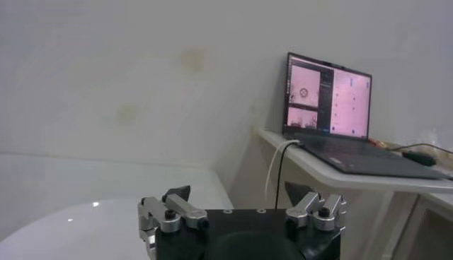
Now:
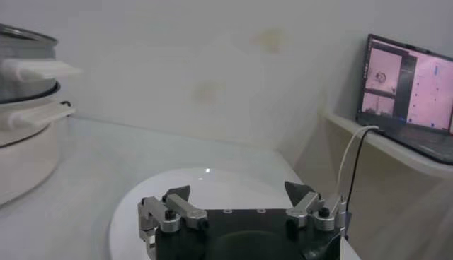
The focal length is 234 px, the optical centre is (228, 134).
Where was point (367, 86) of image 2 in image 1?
[291, 101]
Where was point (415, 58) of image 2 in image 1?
[332, 73]
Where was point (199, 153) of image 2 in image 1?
[122, 180]
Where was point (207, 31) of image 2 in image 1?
[124, 53]
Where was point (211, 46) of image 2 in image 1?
[131, 68]
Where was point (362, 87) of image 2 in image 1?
[286, 102]
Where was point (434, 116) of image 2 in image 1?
[354, 124]
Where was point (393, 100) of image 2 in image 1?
[316, 113]
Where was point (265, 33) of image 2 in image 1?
[186, 53]
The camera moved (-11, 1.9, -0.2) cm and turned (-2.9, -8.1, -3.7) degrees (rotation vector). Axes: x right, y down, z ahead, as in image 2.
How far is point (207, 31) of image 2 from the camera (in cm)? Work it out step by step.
In image 1: (124, 53)
Lens distortion: small
With the camera's turn undone = (124, 53) rotated by (2.9, 8.1, 3.7) degrees = (165, 39)
Parallax in x = 165 - 207 = -42 px
Pixels from centre = 165 - 228 = -63 px
Depth = (focal length × move right - pixels from centre × move ahead) / parallax = (234 × (-11) - (-63) × (-0.2)) / (-42) = (-2574 - 12.6) / (-42) = -2586.6 / (-42) = 61.6 cm
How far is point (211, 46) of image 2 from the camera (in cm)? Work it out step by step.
In image 1: (131, 68)
Lens distortion: small
With the camera's turn undone = (131, 68) rotated by (2.9, 8.1, 3.7) degrees = (171, 53)
Parallax in x = 171 - 211 = -40 px
Pixels from centre = 171 - 228 = -57 px
Depth = (focal length × move right - pixels from centre × move ahead) / parallax = (234 × (-11) - (-57) × (-0.2)) / (-40) = (-2574 - 11.4) / (-40) = -2585.4 / (-40) = 64.6 cm
